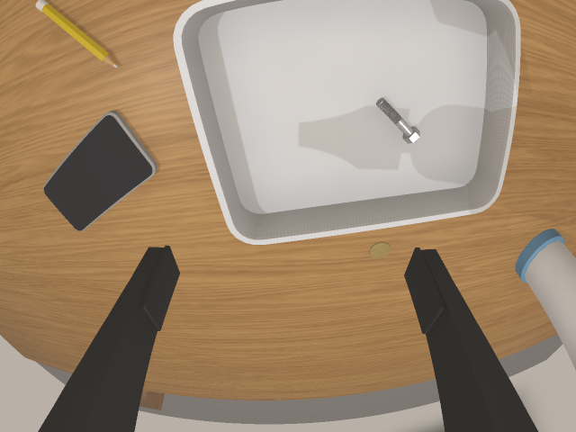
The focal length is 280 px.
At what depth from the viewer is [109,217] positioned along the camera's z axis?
0.252m

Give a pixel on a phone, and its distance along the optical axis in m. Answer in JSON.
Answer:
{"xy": [99, 172], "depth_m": 0.214}

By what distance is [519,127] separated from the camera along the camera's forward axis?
0.198 m

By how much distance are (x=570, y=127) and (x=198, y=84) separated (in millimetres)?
371

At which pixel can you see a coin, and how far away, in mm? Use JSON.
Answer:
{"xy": [379, 249], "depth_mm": 277}

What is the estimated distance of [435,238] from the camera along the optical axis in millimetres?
274

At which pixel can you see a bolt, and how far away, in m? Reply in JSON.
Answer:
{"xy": [399, 121], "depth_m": 0.190}

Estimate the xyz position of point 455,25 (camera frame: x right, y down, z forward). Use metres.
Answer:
(0.126, -0.143, 0.152)

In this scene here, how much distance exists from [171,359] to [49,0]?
532mm

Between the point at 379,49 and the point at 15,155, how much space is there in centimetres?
36.8

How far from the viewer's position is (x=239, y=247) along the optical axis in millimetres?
275

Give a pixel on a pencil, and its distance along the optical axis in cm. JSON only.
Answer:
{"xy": [76, 32], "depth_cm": 14.2}

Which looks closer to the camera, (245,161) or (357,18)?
(357,18)

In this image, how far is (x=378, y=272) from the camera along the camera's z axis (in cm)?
30.0

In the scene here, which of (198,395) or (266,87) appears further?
(198,395)

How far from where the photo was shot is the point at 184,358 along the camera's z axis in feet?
1.395

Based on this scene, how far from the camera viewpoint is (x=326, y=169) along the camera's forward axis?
22.5cm

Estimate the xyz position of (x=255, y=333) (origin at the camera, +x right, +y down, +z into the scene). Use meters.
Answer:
(-0.046, 0.163, 0.368)

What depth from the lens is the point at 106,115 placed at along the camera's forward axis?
0.185 meters

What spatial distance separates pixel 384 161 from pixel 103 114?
0.239m

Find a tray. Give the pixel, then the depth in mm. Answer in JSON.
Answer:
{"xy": [326, 121], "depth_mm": 202}

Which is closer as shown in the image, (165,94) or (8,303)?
(165,94)
